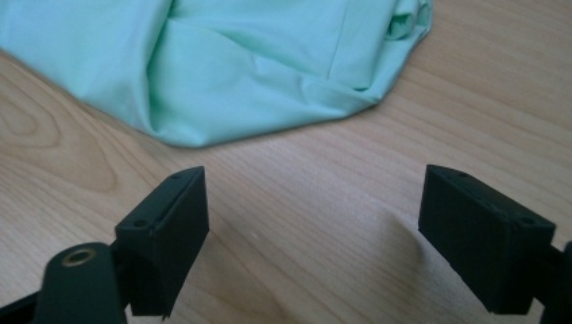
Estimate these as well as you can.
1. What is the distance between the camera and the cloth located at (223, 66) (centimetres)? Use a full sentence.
The camera is separated from the cloth located at (223, 66) by 13.2 cm.
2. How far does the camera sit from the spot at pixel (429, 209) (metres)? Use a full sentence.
Looking through the camera, the spot at pixel (429, 209) is about 0.086 m away.
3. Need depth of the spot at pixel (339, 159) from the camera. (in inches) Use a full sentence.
The z-distance from the camera to the spot at pixel (339, 159) is 4.8 in.
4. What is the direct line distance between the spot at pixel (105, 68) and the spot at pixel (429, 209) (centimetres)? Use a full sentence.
The Euclidean distance from the spot at pixel (105, 68) to the spot at pixel (429, 209) measures 14.2 cm.
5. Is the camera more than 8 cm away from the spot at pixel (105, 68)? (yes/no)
yes
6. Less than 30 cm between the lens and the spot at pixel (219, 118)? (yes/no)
yes
